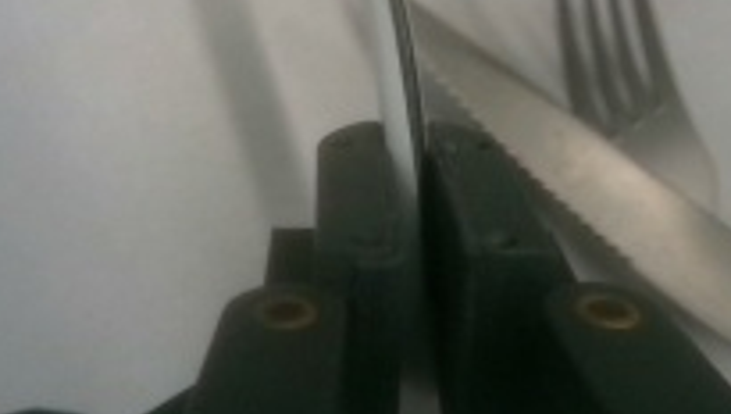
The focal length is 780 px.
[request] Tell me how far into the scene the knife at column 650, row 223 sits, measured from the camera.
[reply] 14.8 centimetres.
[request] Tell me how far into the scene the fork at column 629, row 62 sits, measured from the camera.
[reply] 15.9 centimetres.
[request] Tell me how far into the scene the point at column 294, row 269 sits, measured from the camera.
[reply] 8.2 centimetres.
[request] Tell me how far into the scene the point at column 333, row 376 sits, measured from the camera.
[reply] 6.1 centimetres.
